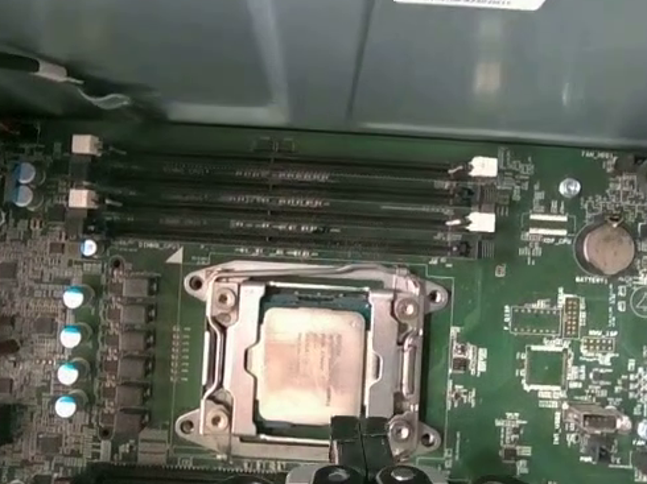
[request] Where along the depth axis is the coin battery at (605, 248), counting from the camera?
[a] 94 mm [b] 44 mm [c] 434 mm [d] 202 mm
[reply] [d] 202 mm
[request] How far is the surface at (201, 346) from where the picture was taken?
[a] 205 mm [b] 105 mm [c] 785 mm [d] 401 mm
[reply] [a] 205 mm
[request] Please tell me the depth of the silvery cpu cover at (407, 359) as seen from the camera.
[a] 199 mm [b] 43 mm [c] 20 mm [d] 92 mm
[reply] [a] 199 mm
[request] Is the surface at (584, 65) set back farther from the camera than the surface at (244, 384)?
[a] No [b] Yes
[reply] [a] No
[request] What's the z-distance of the surface at (70, 157) from the camera?
[a] 194 mm [b] 117 mm
[reply] [a] 194 mm
[request] I'm checking: the surface at (617, 57) further than 60 mm from the camera?
[a] No [b] Yes
[reply] [b] Yes
[request] I want to know how far the surface at (612, 274) is from the camera.
[a] 146 mm [b] 208 mm
[reply] [b] 208 mm
[request] What's the depth of the surface at (448, 439) in this frame?
[a] 336 mm [b] 205 mm
[reply] [b] 205 mm
